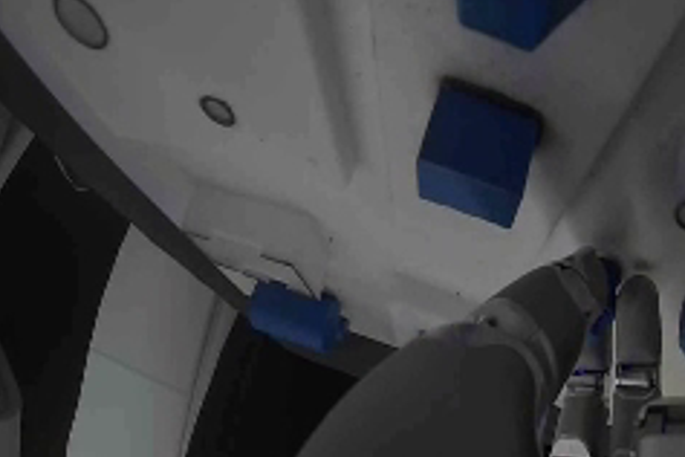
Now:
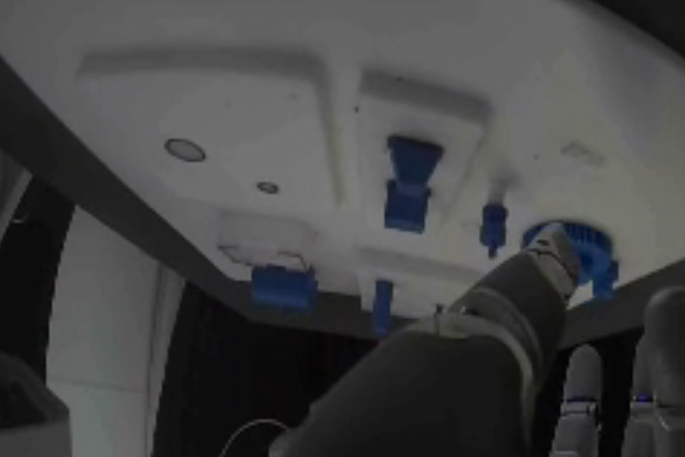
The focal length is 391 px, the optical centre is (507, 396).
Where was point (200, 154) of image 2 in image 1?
[102, 34]
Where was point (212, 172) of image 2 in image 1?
[132, 76]
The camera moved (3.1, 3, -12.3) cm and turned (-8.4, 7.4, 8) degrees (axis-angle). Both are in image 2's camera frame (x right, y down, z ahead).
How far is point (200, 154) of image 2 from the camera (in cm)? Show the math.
Same point in image 1: (102, 34)
Lens distortion: too large to triangulate
Estimated depth ≈ 14.9 cm
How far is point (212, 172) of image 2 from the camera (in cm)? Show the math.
Same point in image 1: (132, 76)
Lens distortion: too large to triangulate
Estimated depth ≈ 16.5 cm
